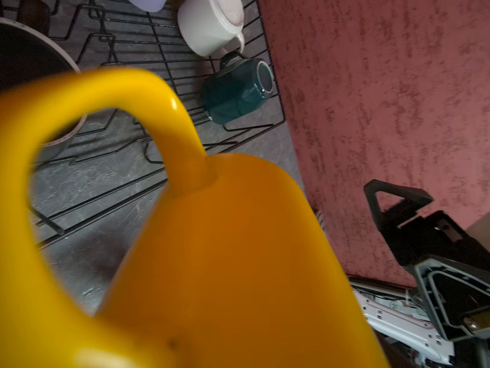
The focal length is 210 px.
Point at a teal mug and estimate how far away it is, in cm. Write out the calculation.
Location: (238, 88)
Edge pixels: (207, 113), (264, 60)
Size in the image = sqrt((264 - 207)^2 + (113 - 60)^2) = 78 px
Real size ≈ 12.2 cm
Distance = focal length * real size / size in the image = 210 * 12.2 / 78 = 32.8 cm
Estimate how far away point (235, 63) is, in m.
0.331
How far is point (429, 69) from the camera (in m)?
0.467
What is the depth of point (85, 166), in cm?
26.5
